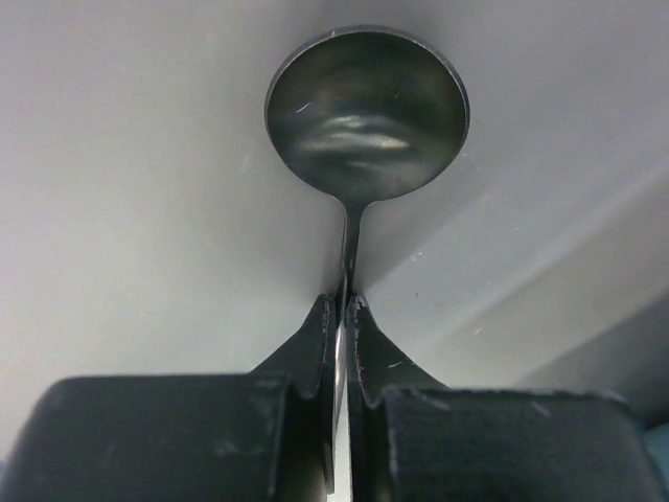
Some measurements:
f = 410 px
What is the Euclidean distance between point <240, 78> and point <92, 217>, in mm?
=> 69 mm
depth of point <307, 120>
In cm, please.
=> 10.2 cm
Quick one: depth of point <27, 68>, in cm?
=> 10.7 cm
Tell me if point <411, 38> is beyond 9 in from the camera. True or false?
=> false
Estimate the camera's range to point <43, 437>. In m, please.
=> 0.031 m
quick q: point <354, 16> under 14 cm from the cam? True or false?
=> true
